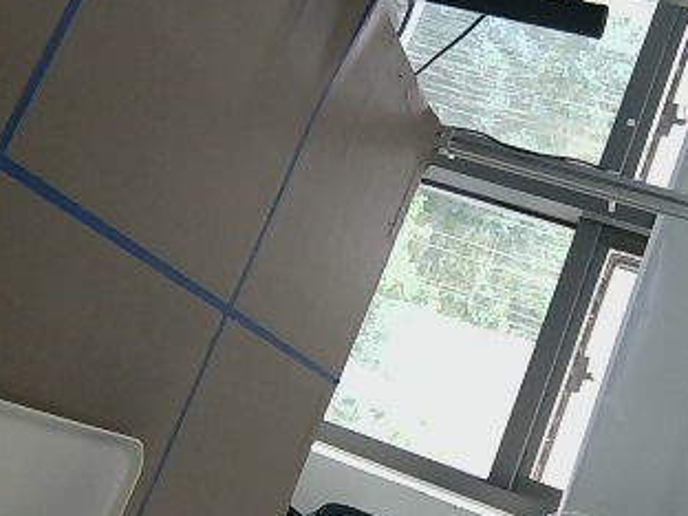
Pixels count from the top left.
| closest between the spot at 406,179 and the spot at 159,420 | spot at 159,420 |
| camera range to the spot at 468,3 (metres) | 1.25 |
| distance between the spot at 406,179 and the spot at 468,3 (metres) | 0.28 |
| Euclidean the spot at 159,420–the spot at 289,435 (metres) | 0.34 |
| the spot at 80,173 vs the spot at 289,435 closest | spot at 80,173 |
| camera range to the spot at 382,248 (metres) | 1.43 |
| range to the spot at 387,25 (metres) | 1.22 |
